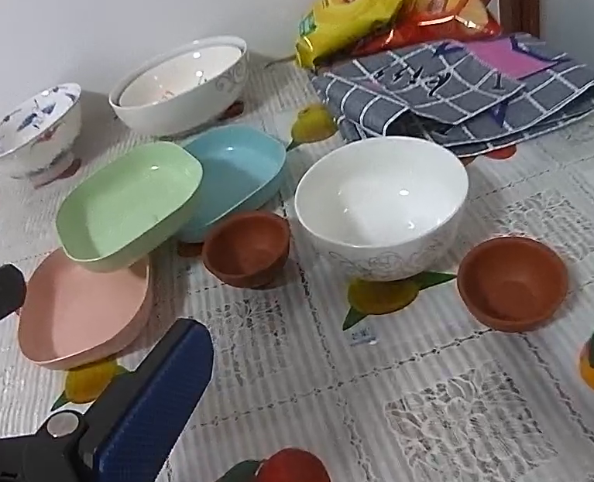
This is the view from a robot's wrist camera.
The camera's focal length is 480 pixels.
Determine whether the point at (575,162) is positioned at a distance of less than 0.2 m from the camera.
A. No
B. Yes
A. No
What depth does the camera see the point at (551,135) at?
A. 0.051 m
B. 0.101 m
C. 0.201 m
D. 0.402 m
D. 0.402 m
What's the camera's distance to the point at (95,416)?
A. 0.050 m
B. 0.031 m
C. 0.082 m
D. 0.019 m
C. 0.082 m
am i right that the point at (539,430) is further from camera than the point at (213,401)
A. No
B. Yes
A. No
